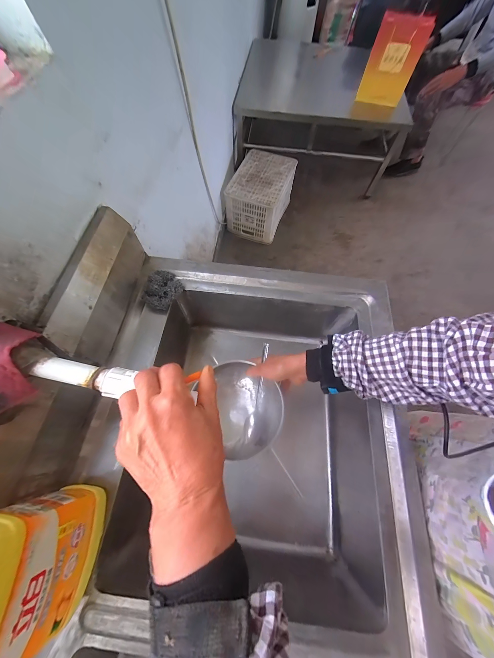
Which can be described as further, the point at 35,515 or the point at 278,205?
the point at 278,205

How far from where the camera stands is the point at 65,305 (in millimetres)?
343

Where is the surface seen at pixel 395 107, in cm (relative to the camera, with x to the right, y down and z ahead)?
(94.4, -140.8, 143.0)

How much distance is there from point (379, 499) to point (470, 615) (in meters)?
0.141

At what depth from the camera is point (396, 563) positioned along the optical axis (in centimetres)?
31.8

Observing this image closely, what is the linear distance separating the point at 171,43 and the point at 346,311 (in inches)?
32.51

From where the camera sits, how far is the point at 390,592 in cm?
30.8

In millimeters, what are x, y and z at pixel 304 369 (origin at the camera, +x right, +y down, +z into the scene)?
(99, 70, 388)

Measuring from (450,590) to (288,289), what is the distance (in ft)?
1.722

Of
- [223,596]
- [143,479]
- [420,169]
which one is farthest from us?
[420,169]

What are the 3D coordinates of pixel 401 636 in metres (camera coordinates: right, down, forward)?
(0.202, 0.404, 0.295)

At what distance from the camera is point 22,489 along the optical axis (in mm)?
287

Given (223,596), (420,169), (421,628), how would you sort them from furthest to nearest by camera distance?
(420,169)
(421,628)
(223,596)

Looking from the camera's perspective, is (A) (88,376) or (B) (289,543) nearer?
(A) (88,376)

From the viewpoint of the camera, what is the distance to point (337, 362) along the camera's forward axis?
35.3 cm

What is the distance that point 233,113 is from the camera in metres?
1.403

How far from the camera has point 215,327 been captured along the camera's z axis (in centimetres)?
66.9

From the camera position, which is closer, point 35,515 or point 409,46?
point 35,515

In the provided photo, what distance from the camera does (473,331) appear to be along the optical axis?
0.813 ft

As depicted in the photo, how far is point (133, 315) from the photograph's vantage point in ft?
1.564

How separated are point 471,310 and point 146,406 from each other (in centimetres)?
173.4

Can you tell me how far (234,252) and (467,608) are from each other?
4.931ft

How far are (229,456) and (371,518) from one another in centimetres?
25.0
